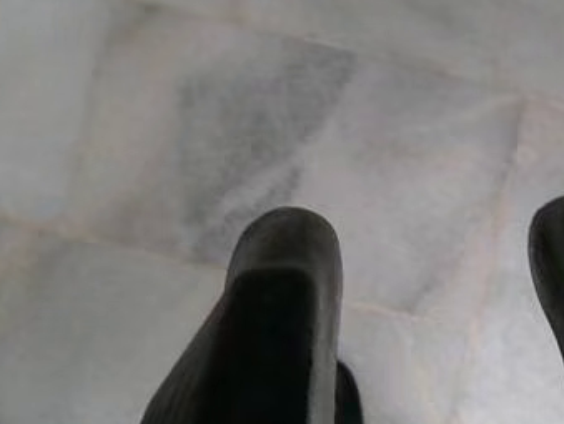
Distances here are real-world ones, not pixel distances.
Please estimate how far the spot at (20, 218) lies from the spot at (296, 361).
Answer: I get 26.9 in.
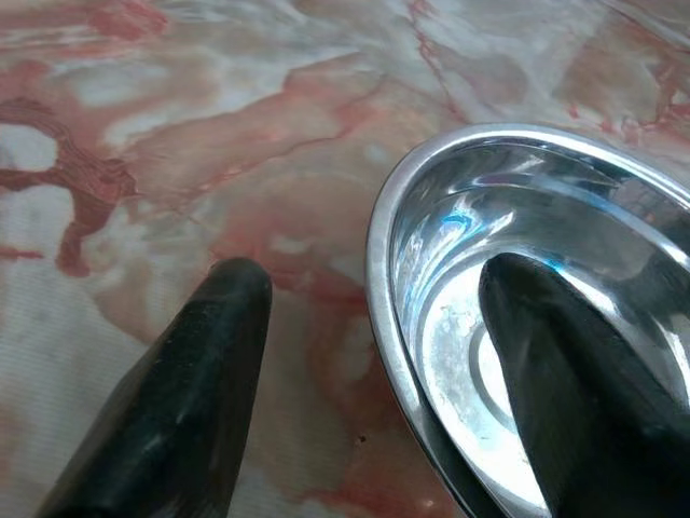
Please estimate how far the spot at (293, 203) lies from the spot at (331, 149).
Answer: I get 1.6 in.
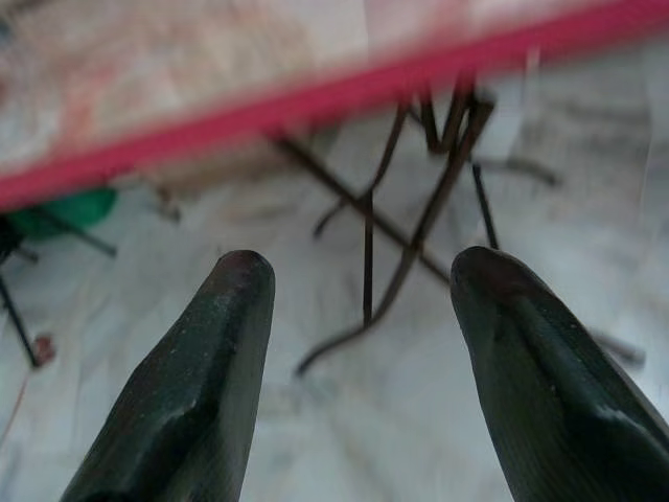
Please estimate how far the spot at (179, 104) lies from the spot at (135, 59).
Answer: I get 3.7 in.
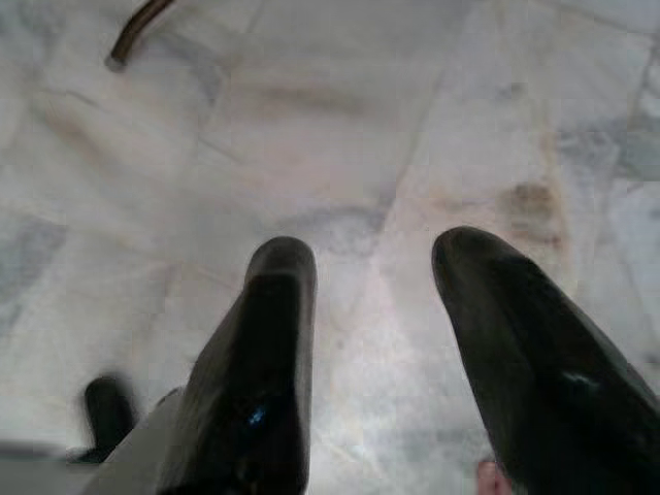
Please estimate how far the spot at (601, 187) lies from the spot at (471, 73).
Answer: I get 10.8 in.
